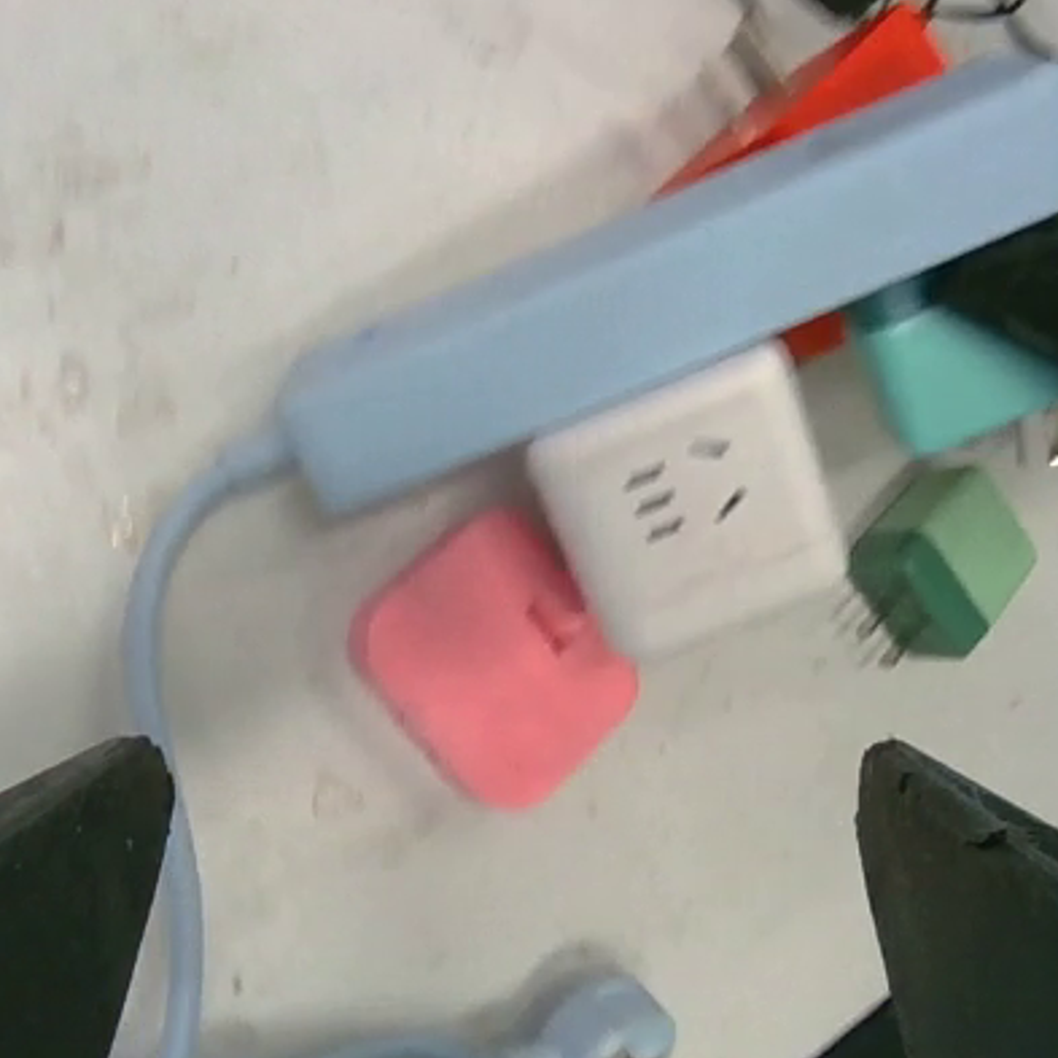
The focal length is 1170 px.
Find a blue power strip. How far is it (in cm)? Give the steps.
Location: (946, 168)
Opposite edges: (656, 203), (722, 356)
Apparent size = sqrt((722 - 656)**2 + (356 - 203)**2) = 167 px
Physical size ~ 3.5 cm
Distance = focal length * physical size / apparent size = 1170 * 3.5 / 167 = 24.5 cm
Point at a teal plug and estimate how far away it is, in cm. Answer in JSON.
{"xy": [962, 383], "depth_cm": 25.6}
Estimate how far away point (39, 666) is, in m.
0.254
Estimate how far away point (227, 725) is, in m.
0.272
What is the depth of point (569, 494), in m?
0.240
